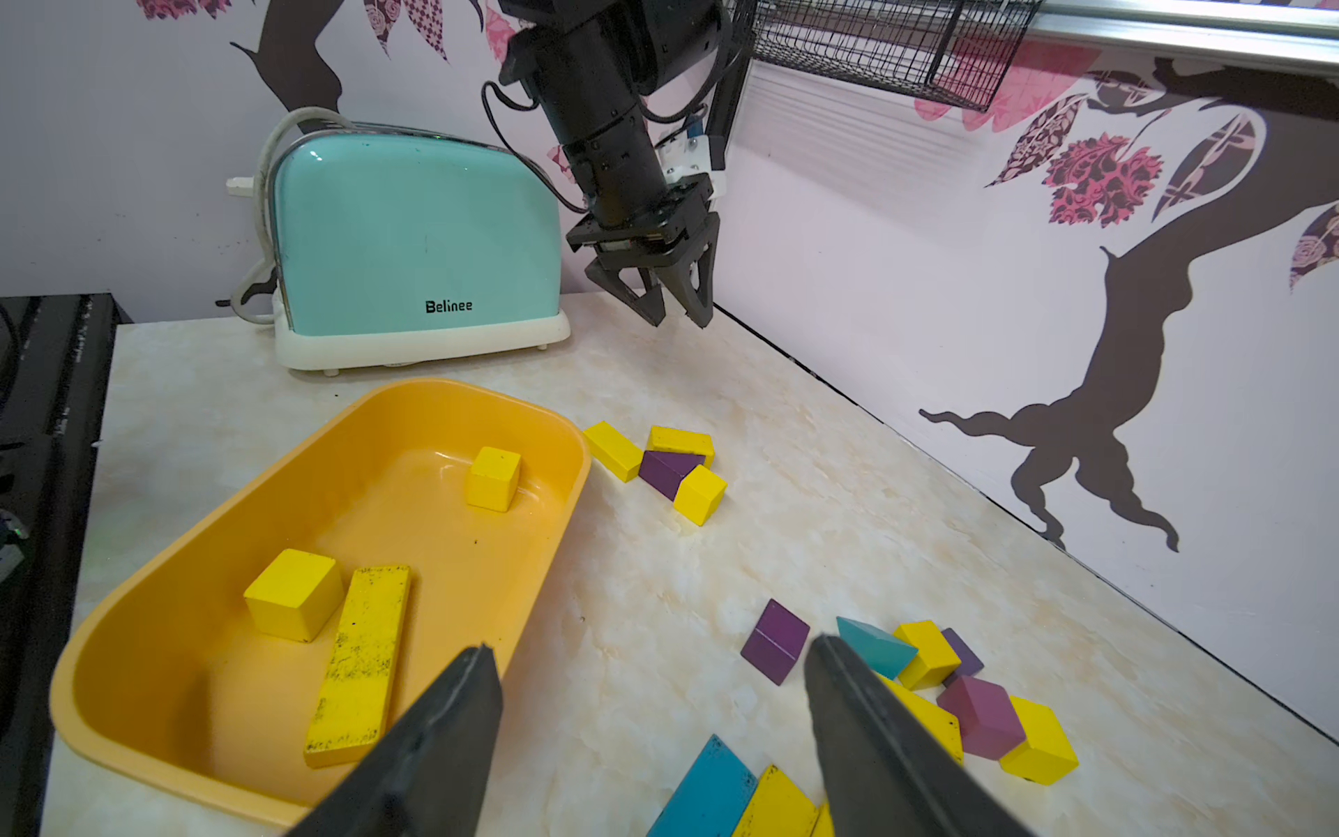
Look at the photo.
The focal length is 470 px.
Across, is the yellow block located at (x=346, y=727) bigger than 0.78 inches? (yes/no)
Answer: Yes.
So how far away from us is the cube located at (x=495, y=472) in this picture? A rough figure will do.
Answer: About 13 inches.
